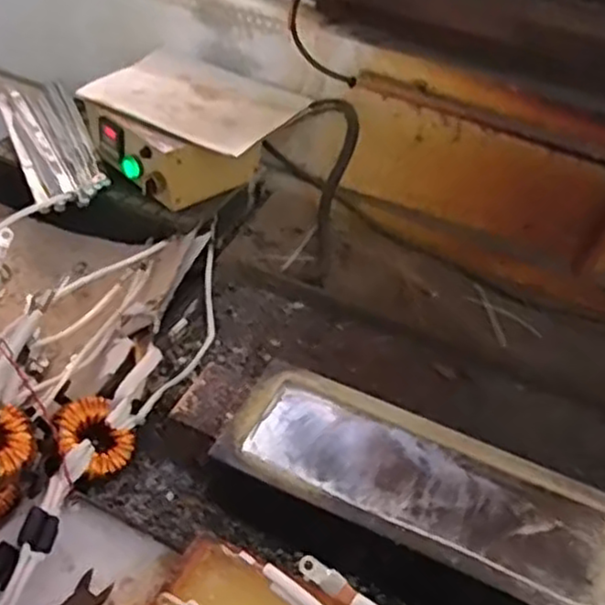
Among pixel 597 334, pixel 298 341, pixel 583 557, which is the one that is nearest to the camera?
pixel 583 557

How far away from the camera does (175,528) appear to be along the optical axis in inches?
24.88

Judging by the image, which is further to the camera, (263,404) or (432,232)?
(432,232)

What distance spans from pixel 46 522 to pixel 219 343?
1.027ft

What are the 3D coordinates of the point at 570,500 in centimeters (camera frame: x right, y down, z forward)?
(22.8, 16.9, 63.1)

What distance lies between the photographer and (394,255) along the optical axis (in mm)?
1038

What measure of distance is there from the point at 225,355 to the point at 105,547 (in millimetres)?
273

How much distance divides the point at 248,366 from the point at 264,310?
0.297 ft

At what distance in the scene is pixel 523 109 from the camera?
95.3 cm

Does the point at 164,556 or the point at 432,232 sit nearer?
the point at 164,556

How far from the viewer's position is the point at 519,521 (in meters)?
0.61

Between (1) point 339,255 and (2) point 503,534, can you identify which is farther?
(1) point 339,255

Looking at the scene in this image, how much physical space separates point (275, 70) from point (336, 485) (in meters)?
0.67

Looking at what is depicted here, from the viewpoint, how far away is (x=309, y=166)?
112.0 centimetres

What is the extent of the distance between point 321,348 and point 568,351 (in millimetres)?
321

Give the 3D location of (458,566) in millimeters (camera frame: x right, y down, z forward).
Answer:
(119, 202, 554)

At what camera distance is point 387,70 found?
100.0cm

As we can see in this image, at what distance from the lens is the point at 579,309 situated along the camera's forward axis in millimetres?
1017

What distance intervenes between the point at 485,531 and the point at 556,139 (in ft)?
1.80

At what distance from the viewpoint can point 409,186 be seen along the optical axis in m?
1.05

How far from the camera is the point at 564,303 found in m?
1.02

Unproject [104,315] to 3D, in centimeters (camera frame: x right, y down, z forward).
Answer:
(-22.8, 1.4, 82.3)

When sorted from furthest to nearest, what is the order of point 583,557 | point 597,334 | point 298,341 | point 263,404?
point 597,334
point 298,341
point 263,404
point 583,557
